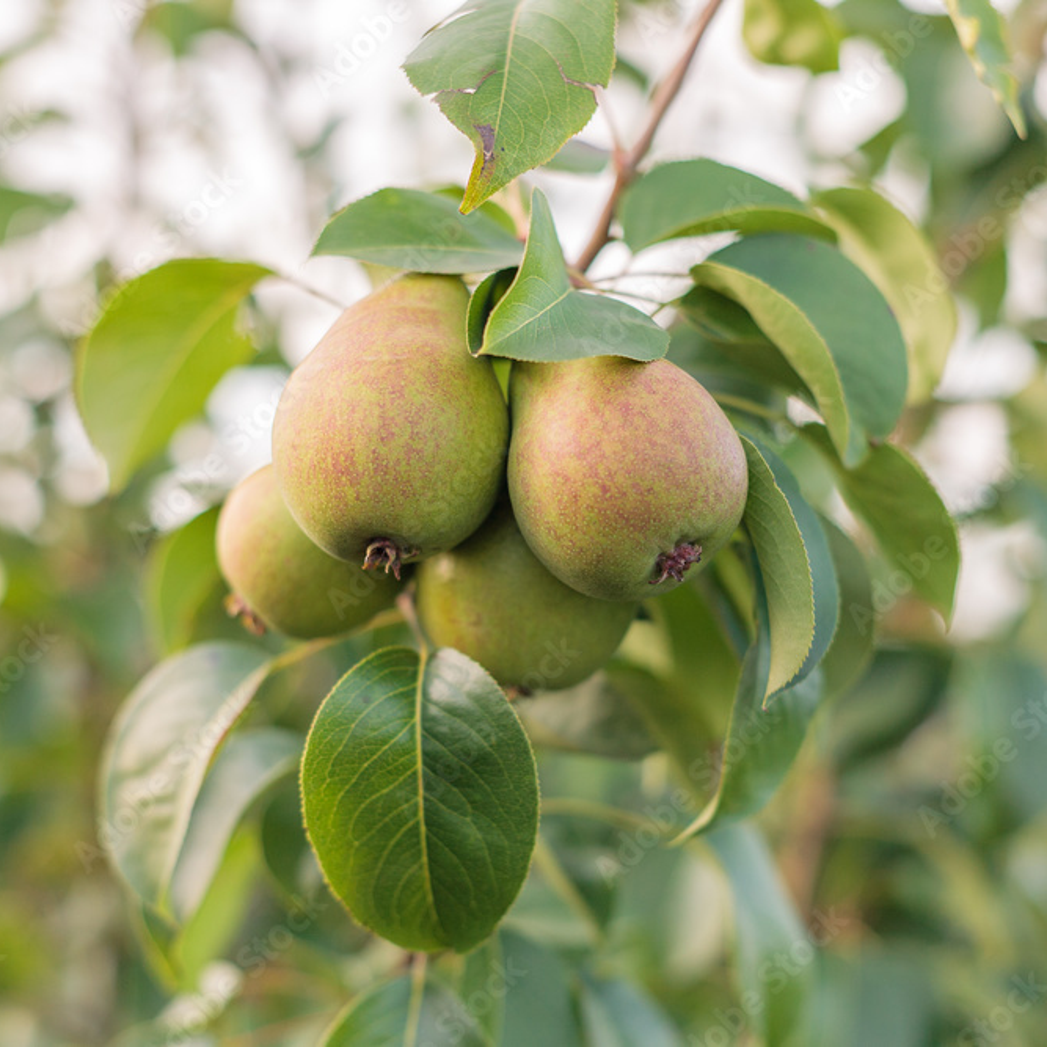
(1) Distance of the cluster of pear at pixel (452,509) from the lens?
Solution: 318 mm.
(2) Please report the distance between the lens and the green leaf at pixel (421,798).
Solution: 336 mm.
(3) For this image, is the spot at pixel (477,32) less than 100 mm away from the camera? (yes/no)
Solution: No.
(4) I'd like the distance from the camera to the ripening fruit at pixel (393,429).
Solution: 307 mm.
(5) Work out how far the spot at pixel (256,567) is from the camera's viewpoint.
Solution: 361 mm.
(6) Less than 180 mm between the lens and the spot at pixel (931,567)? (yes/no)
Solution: No.
